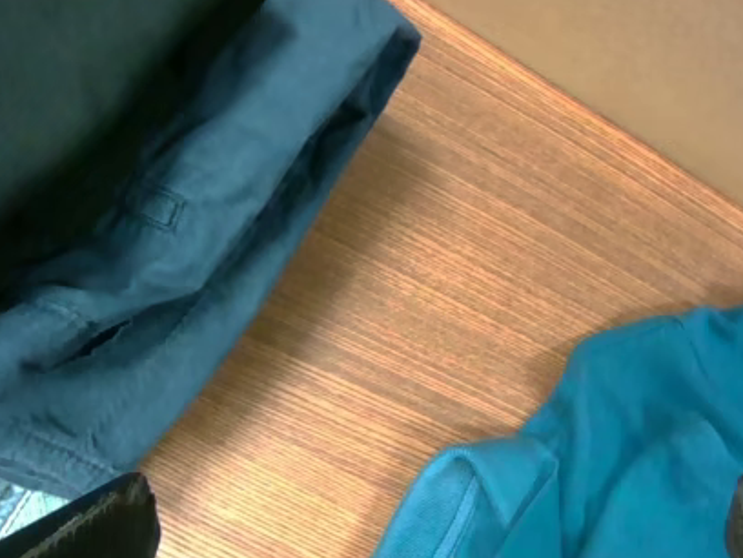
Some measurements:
Taken left-right from the claw, the collar located at column 465, row 531 is located 0.010 metres to the right.
Moving straight along its axis, the tool tip reaches the level of the collar located at column 465, row 531 after 0.141 metres.
From the hand camera's perspective, the collar located at column 465, row 531 is offset from the gripper centerline by 0.162 metres down.
